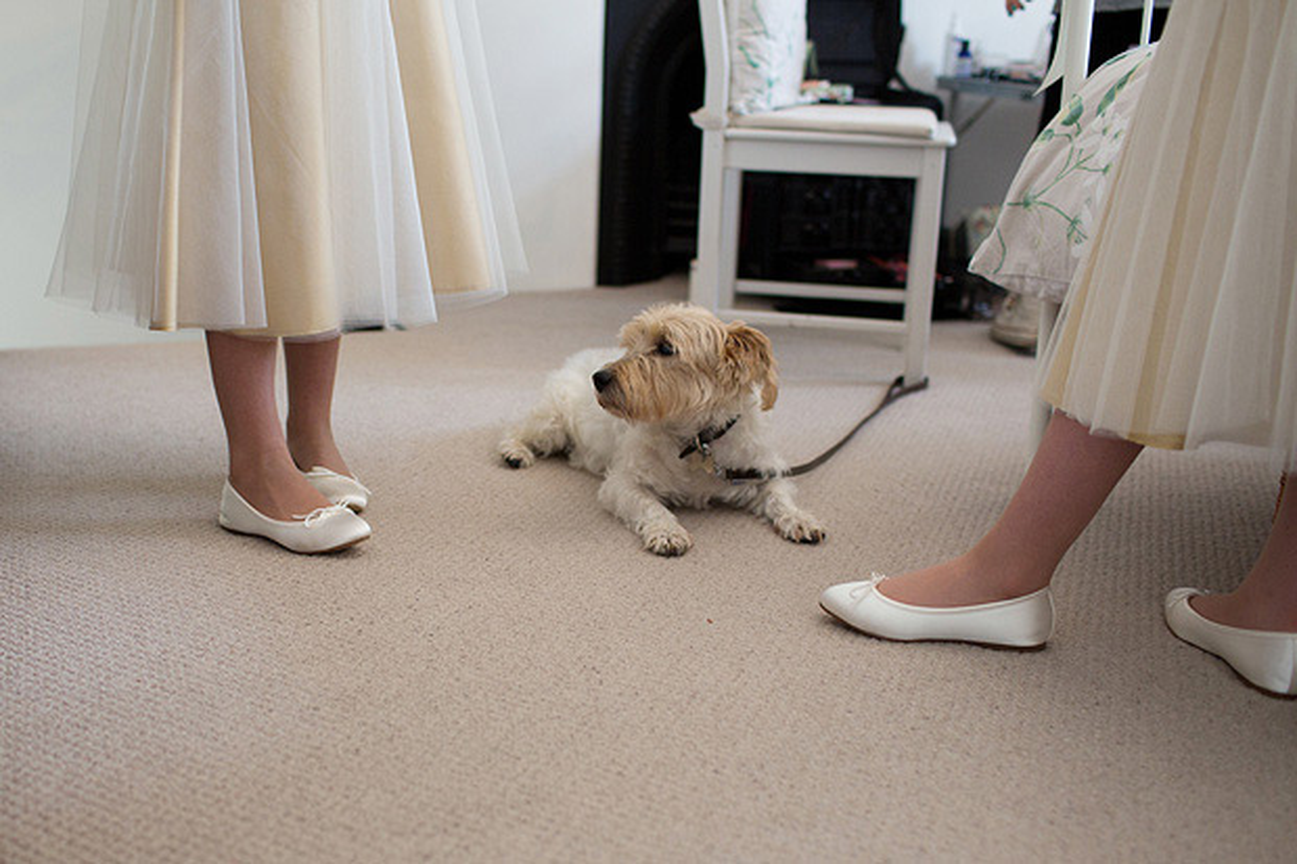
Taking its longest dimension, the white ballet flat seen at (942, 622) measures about 0.24 meters.
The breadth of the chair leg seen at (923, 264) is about 0.04 meters.
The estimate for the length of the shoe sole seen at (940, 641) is 0.23 meters.
